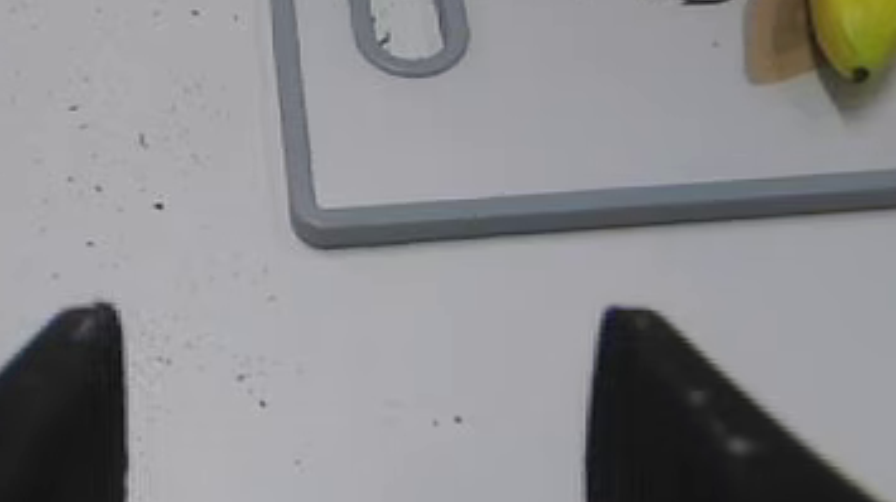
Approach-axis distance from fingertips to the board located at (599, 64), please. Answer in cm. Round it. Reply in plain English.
30 cm.
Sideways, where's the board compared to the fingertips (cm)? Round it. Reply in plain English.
It's 9 cm right.
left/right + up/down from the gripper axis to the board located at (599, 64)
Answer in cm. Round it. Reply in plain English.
You'd move 9 cm right and 7 cm down.
